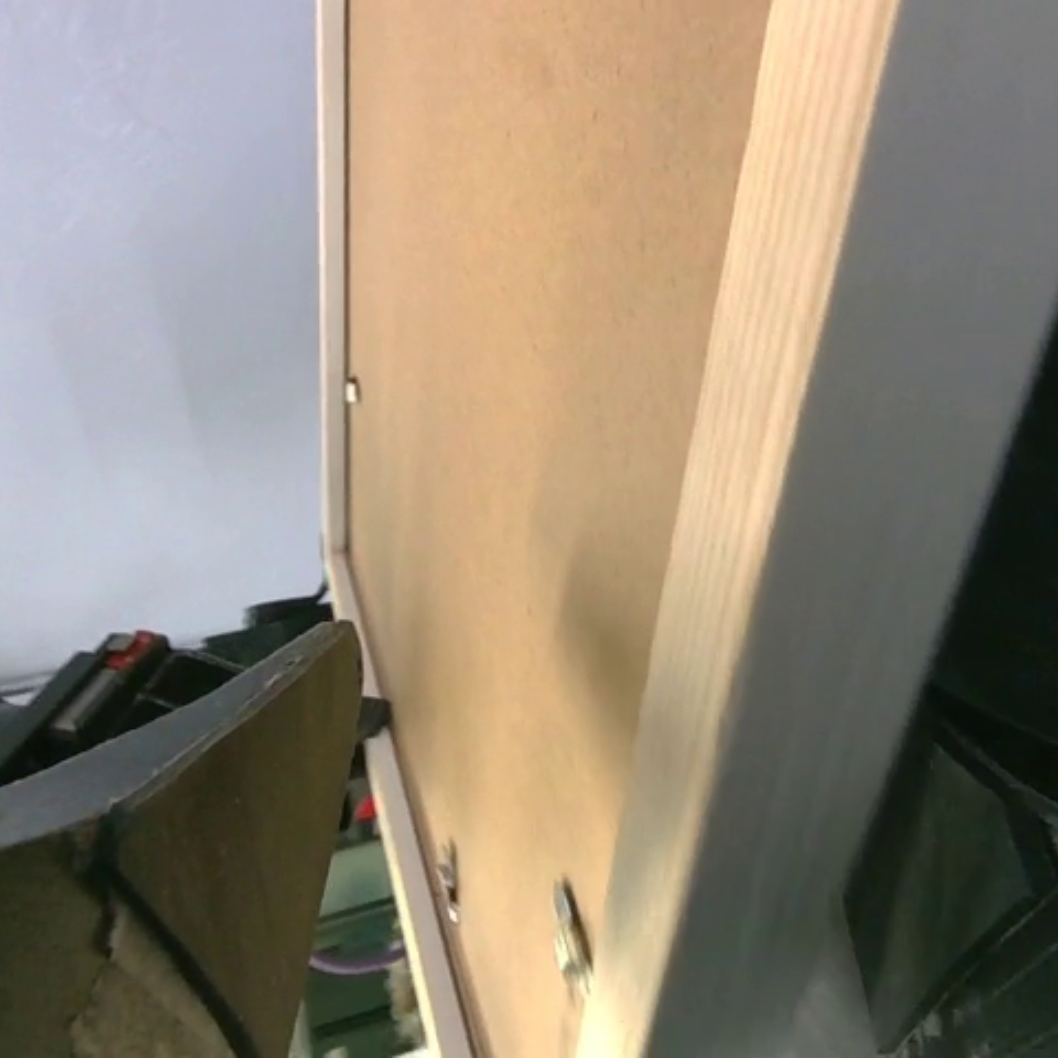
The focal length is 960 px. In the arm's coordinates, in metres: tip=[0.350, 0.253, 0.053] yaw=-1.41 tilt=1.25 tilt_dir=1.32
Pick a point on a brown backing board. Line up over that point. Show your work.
Brown backing board: at (545, 115)
Spot straight below the gripper: (580, 639)
Offset right in the picture: about -0.042 m
Offset up in the picture: about 0.073 m
Picture right, in the arm's axes = (cos(yaw), sin(yaw)) = (cos(-1.41), sin(-1.41)) = (0.160, -0.987)
Picture up, in the arm's axes = (-sin(yaw), cos(yaw)) = (0.987, 0.160)
Move = offset right * picture right + offset up * picture up = -0.042 * (0.160, -0.987) + 0.073 * (0.987, 0.160) = (0.065, 0.053) m
Goal = tip + move = (0.350, 0.253) + (0.065, 0.053) = (0.415, 0.306) m
Distance to move = sqrt(0.065^2 + 0.053^2) = 0.084 m
Lined up to begin with (within 0.02 m)? 0.084 >= 0.02, so no
